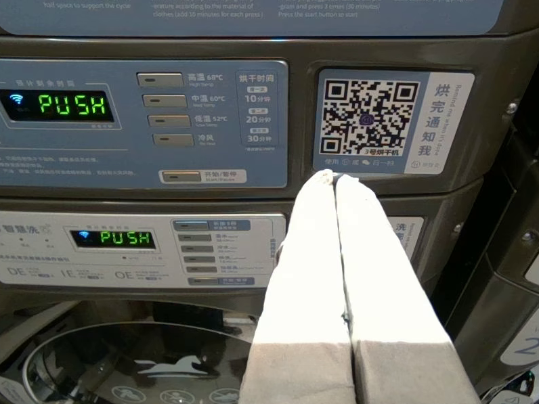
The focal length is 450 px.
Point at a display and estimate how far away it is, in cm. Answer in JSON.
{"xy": [30, 104], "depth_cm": 28.5}
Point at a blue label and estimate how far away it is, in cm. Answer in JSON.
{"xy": [149, 3], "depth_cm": 23.9}
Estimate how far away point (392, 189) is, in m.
0.355
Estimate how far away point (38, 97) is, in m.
0.281
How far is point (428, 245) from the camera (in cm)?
41.1
